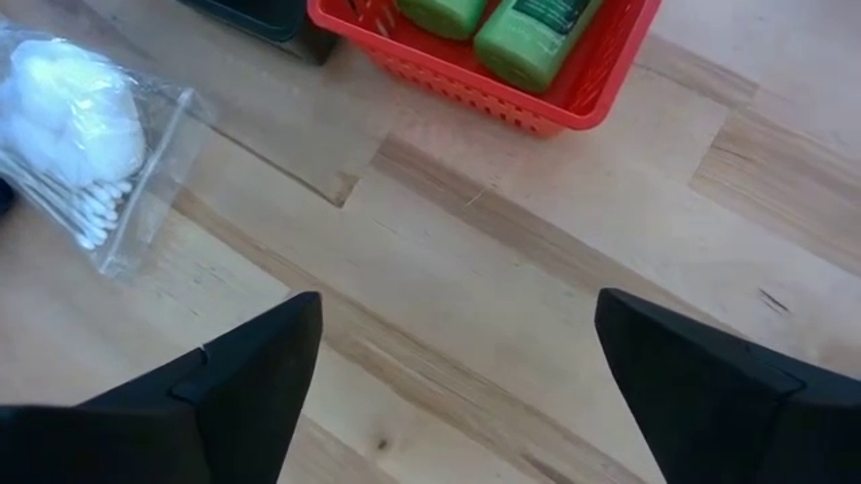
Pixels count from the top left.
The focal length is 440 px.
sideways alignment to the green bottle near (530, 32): 31 mm to the right
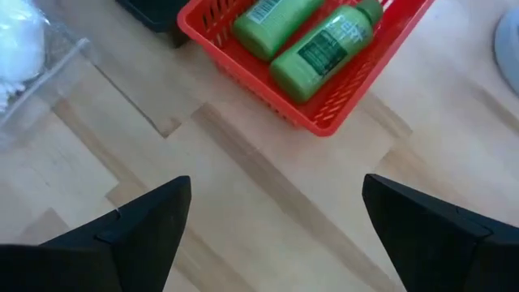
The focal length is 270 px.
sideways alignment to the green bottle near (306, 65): 24 mm to the right
